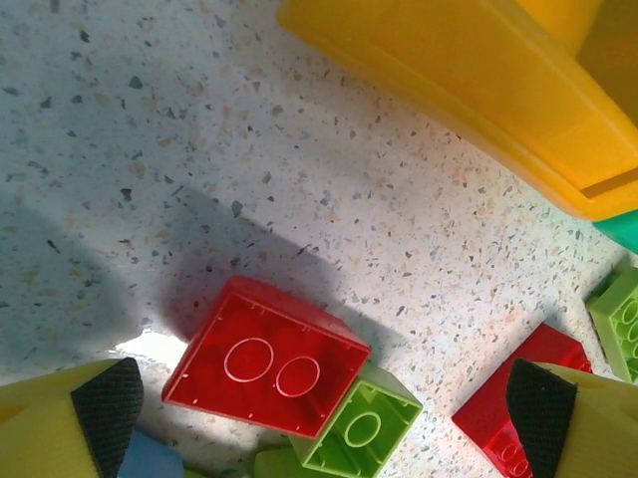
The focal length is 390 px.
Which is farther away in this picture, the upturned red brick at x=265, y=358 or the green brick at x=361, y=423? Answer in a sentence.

Measured from the camera, the farther of the upturned red brick at x=265, y=358 and the green brick at x=361, y=423 is the green brick.

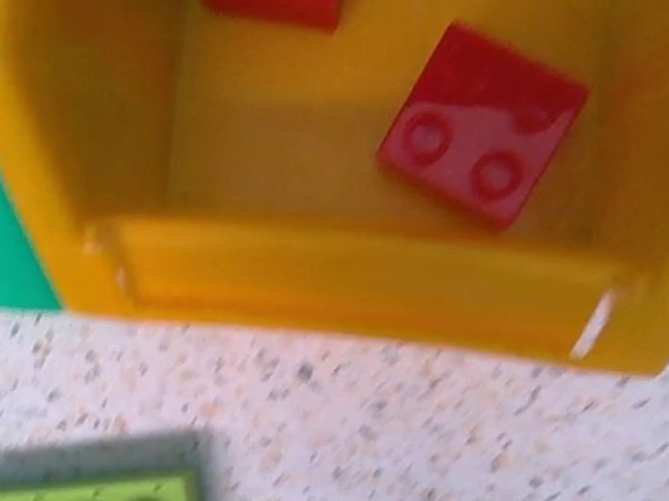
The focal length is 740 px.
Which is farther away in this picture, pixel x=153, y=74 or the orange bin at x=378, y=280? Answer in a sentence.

Measured from the camera, the farther of pixel x=153, y=74 and the orange bin at x=378, y=280 is pixel x=153, y=74.

